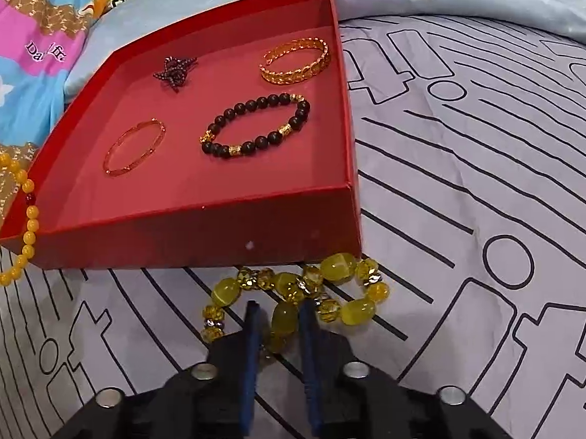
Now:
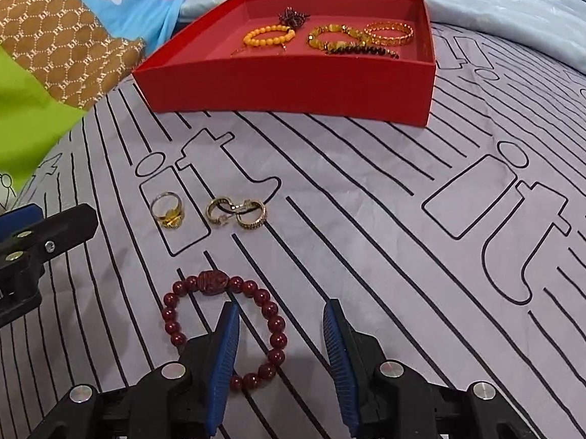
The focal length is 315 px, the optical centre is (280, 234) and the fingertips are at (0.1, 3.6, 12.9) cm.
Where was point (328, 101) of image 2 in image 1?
[211, 249]
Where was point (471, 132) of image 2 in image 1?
[440, 236]
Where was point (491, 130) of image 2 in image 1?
[471, 218]
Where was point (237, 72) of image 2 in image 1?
[92, 235]
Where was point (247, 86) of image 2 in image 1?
[108, 246]
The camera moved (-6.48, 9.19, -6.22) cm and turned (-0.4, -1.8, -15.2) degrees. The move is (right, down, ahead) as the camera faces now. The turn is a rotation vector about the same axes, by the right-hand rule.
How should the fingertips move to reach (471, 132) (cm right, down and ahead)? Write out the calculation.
In image 1: (440, 236)
Lens distortion: too large to triangulate
Estimated depth ≈ 18.6 cm
Right of the camera ≈ 13.6 cm
Down from the camera ≈ -7.3 cm
From the fingertips = (right, down, depth) - fingertips = (13.6, -7.3, 18.6) - (0.1, 3.6, 12.9) = (13.5, -10.9, 5.7) cm
Between the fingers? no
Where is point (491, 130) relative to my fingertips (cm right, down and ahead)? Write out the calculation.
In image 1: (471, 218)
Lens distortion: too large to triangulate
Estimated depth ≈ 18.4 cm
Right of the camera ≈ 15.5 cm
Down from the camera ≈ -7.7 cm
From the fingertips = (right, down, depth) - fingertips = (15.5, -7.7, 18.4) - (0.1, 3.6, 12.9) = (15.4, -11.3, 5.5) cm
Between the fingers? no
